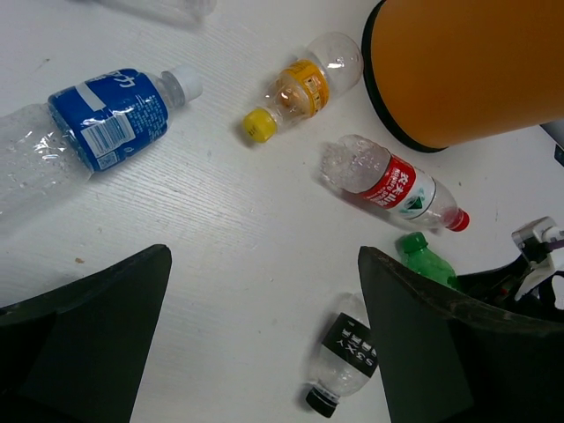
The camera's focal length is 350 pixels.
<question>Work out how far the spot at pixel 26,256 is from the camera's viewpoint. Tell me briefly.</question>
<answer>The camera is 27.2 centimetres from the spot at pixel 26,256.</answer>
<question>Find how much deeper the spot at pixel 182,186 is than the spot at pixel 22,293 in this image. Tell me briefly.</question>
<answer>The spot at pixel 182,186 sits 6.4 centimetres further back.</answer>
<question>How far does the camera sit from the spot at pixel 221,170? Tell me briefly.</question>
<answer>It's 35.4 centimetres away.</answer>
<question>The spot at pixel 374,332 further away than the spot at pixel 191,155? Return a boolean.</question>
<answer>false</answer>
